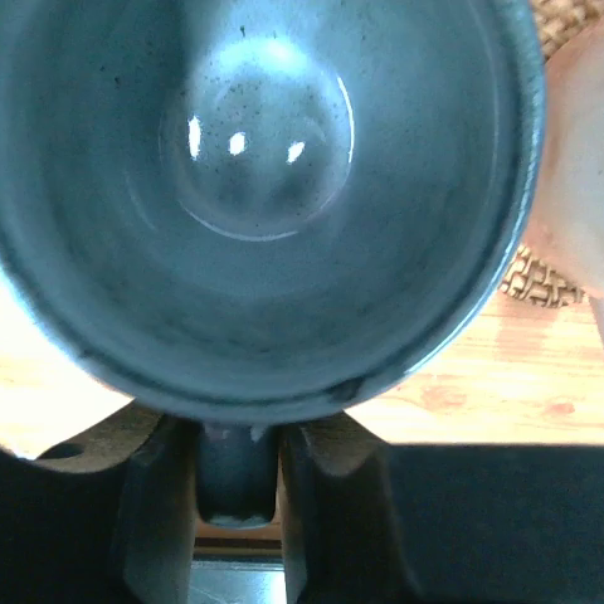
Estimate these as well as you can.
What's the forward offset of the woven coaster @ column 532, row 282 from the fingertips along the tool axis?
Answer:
3.3 cm
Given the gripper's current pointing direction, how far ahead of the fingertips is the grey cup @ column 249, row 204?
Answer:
1.0 cm
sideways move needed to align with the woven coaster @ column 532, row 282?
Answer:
right: 10.1 cm
